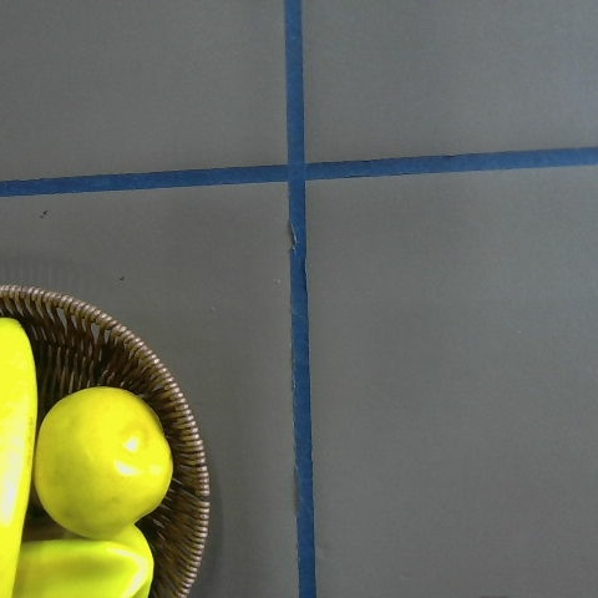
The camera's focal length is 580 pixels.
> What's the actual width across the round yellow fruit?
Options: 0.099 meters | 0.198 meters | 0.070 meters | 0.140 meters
0.070 meters
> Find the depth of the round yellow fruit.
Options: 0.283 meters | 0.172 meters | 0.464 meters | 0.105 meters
0.283 meters
